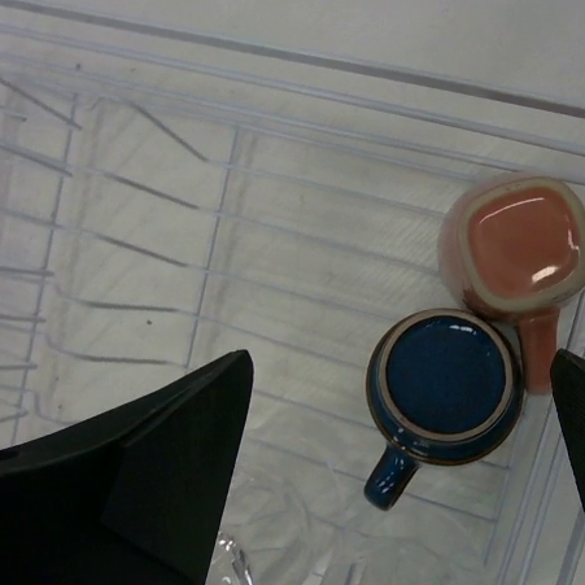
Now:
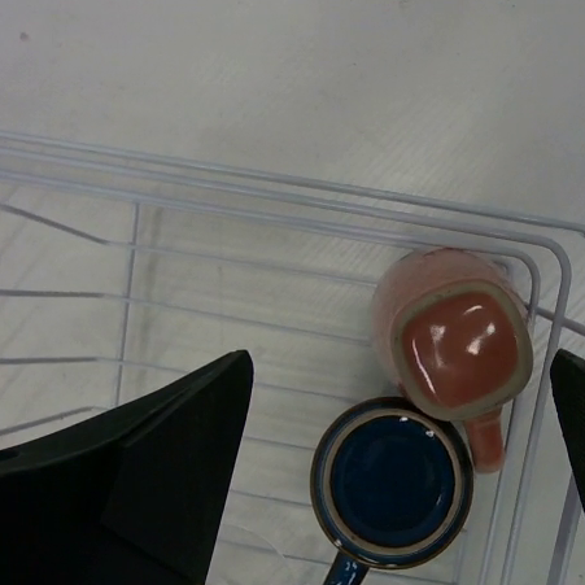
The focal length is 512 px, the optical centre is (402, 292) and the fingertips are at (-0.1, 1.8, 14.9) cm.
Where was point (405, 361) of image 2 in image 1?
[467, 250]
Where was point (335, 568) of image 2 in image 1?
[382, 464]
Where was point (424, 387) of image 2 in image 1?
[483, 275]
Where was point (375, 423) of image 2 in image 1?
[432, 322]
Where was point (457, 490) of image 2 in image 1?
[506, 390]
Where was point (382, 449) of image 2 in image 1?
[437, 345]
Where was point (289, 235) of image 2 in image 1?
[371, 168]
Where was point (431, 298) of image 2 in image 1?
[499, 191]
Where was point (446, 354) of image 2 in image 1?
[507, 244]
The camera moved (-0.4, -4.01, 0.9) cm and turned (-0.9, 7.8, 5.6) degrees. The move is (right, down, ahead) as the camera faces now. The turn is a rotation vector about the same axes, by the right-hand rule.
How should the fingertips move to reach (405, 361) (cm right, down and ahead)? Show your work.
Same point in image 1: (467, 250)
Lens distortion: small
With the camera's turn undone = (467, 250) rotated by (0.9, -7.8, -5.6) degrees = (392, 240)
Shift in y = 240 - 361 = -121 px
Pixels from centre = 240 - 292 = -52 px
Depth = (focal length × move down - pixels from centre × move ahead) / shift = (512 × (-4.01) - (-52) × 0.9) / (-121) = (-2053.12 - (-46.8)) / (-121) = -2006.32 / (-121) = 16.6 cm
Right of the camera = (x - centre x) × depth / focal length = (405 - 402) × 16.6 / 512 = 0.1 cm
Down from the camera = (y - centre y) × depth / focal length = (361 - 292) × 16.6 / 512 = 2.2 cm
From the fingertips = (right, down, depth) - fingertips = (0.1, 2.2, 16.6) - (-0.1, 1.8, 14.9) = (0.2, 0.4, 1.7) cm
Between the fingers? maybe
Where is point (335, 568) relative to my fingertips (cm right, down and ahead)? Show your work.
Same point in image 1: (382, 464)
Lens distortion: small
With the camera's turn undone = (382, 464) rotated by (0.9, -7.8, -5.6) degrees = (329, 462)
Shift in y = 462 - 568 = -106 px
Pixels from centre = 462 - 292 = 170 px
Depth = (focal length × move down - pixels from centre × move ahead) / shift = (512 × (-4.01) - 170 × 0.9) / (-106) = (-2053.12 - 153) / (-106) = -2206.12 / (-106) = 20.8 cm
Right of the camera ≈ -2.7 cm
Down from the camera ≈ 11.4 cm
From the fingertips = (right, down, depth) - fingertips = (-2.7, 11.4, 20.8) - (-0.1, 1.8, 14.9) = (-2.6, 9.6, 5.9) cm
Between the fingers? no
